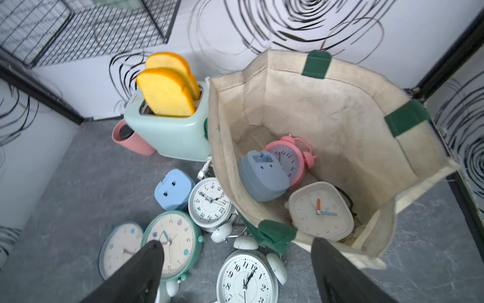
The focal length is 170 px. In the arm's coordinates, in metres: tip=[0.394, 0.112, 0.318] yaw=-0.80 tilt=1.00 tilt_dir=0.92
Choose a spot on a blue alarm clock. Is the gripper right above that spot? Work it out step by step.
Blue alarm clock: pixel (174, 188)
Going straight down, the gripper lands at: (268, 253)
Error right in the picture ≈ -0.223 m
Error up in the picture ≈ 0.130 m
Picture right, in the arm's axes = (cos(yaw), sin(yaw)) = (cos(-0.80), sin(-0.80)) = (0.697, -0.717)
Picture up, in the arm's axes = (-sin(yaw), cos(yaw)) = (0.717, 0.697)
Move = error right * picture right + error up * picture up = -0.223 * (0.697, -0.717) + 0.130 * (0.717, 0.697) = (-0.062, 0.251) m
Target = tip + move = (0.394, 0.112) + (-0.062, 0.251) = (0.332, 0.363) m
Distance to move = sqrt((-0.062)^2 + 0.251^2) = 0.259 m
Lined up (within 0.02 m)? 0.259 >= 0.02, so no
